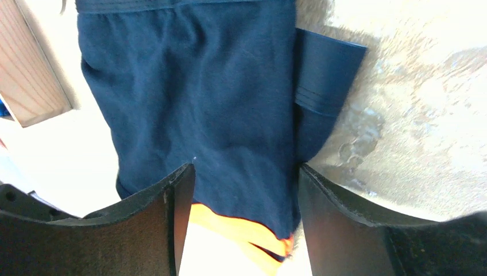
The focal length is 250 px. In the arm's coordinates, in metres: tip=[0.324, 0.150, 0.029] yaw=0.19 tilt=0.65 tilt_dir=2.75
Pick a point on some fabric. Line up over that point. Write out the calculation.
Fabric: pixel (188, 66)
Spot straight below the gripper: (246, 166)
Error right in the image ≈ -0.038 m
Error up in the image ≈ 0.055 m
Image right, in the arm's axes = (cos(yaw), sin(yaw)) = (cos(0.19), sin(0.19)) = (0.982, 0.189)
Image up, in the arm's axes = (-sin(yaw), cos(yaw)) = (-0.189, 0.982)
Move = error right × image right + error up × image up = -0.038 × (0.982, 0.189) + 0.055 × (-0.189, 0.982) = (-0.048, 0.047) m
Target = tip + move = (0.324, 0.150) + (-0.048, 0.047) = (0.276, 0.197) m
Distance to move = √((-0.048)² + 0.047²) = 0.067 m
Lined up before the move (within 0.02 m)? 0.067 ≥ 0.02, so no
